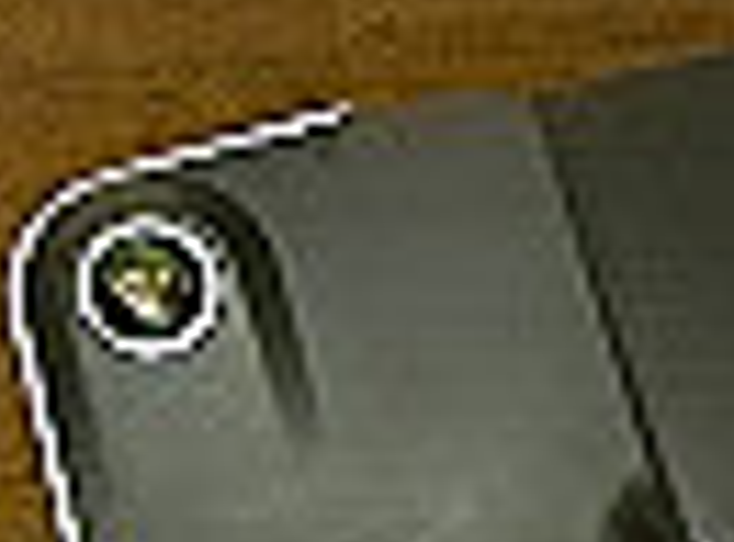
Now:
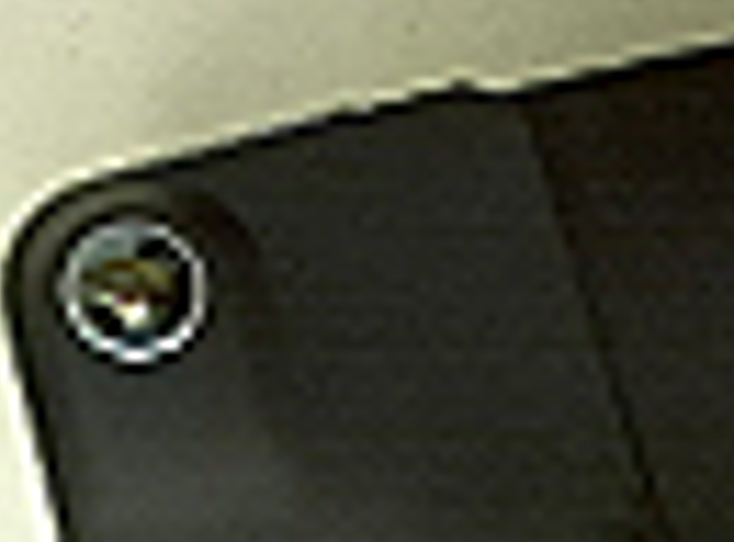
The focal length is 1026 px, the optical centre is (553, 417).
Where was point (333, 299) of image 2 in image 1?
[345, 295]
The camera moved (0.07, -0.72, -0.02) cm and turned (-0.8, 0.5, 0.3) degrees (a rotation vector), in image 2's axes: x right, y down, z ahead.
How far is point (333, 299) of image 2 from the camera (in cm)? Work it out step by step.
Same point in image 1: (345, 295)
Lens distortion: small
Corrected for the turn = (345, 295) rotated by (0.8, -0.5, -0.3) degrees = (335, 281)
Shift in y = 281 − 299 = -18 px
Pixels from centre = 281 − 417 = -136 px
Depth = (focal length × move down − pixels from centre × move ahead) / shift = (1026 × (-0.72) − (-136) × (-0.02)) / (-18) = (-738.72 − 2.72) / (-18) = -741.44 / (-18) = 41.2 cm
